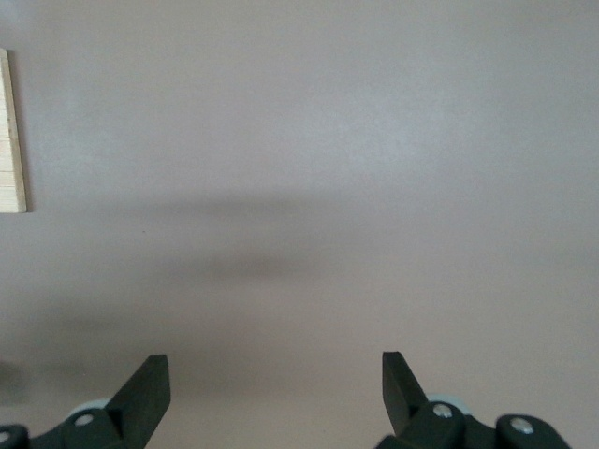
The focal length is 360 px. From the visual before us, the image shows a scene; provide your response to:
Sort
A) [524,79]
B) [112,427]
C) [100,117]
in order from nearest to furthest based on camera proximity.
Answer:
[112,427], [524,79], [100,117]

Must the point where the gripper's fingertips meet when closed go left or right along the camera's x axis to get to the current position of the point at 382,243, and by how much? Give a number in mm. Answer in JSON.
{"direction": "right", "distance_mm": 133}

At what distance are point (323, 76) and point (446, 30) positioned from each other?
0.180 metres

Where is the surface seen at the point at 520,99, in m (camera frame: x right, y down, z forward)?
(0.308, -0.178, 0.505)

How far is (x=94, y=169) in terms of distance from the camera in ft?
1.804

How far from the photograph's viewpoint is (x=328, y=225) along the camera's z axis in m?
0.548

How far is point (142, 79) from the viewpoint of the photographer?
1.720 ft

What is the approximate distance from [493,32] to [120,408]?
1.943ft

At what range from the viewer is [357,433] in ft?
1.978

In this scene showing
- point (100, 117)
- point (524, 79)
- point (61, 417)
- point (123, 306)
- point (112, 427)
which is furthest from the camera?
point (61, 417)

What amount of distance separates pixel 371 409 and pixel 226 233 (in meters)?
0.373

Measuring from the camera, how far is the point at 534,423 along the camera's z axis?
94 mm

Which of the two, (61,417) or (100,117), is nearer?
(100,117)

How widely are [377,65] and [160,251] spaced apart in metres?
0.427

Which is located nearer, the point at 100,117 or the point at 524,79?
the point at 524,79

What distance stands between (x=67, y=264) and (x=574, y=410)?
0.848m

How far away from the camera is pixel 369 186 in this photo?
53.6cm

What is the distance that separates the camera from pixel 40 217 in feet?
1.858

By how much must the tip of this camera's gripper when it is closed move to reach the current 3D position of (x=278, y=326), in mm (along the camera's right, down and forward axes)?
(-27, 102, 415)

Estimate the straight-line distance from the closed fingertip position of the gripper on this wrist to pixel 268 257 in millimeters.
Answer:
399

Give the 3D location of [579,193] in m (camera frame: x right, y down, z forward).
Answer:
(0.405, -0.048, 0.522)

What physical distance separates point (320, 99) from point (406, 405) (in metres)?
0.469

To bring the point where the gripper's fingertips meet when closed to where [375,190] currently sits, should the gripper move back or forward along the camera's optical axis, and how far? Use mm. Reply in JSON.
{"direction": "forward", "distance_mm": 372}

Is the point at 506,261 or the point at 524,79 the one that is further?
the point at 506,261

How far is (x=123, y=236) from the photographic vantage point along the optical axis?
56.6cm

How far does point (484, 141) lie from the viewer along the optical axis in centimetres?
51.7

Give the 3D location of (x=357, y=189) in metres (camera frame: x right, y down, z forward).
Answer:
(0.082, -0.054, 0.537)
